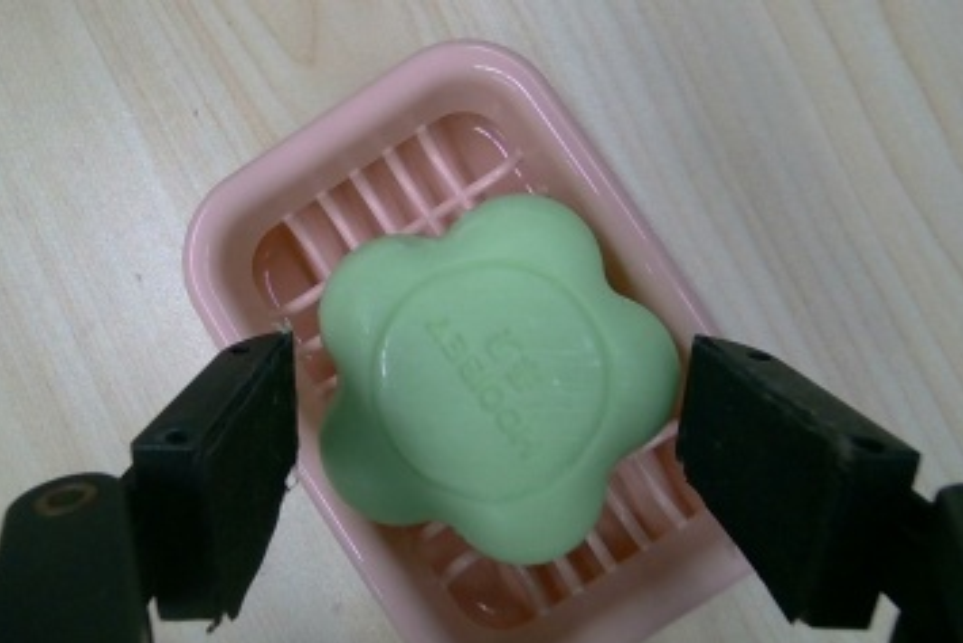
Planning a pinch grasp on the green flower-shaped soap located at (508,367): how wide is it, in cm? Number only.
5.7
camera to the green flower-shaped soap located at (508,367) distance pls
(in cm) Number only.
9.7
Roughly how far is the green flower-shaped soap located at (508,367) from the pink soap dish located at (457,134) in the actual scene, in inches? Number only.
2.2
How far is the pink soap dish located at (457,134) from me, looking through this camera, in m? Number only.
0.124
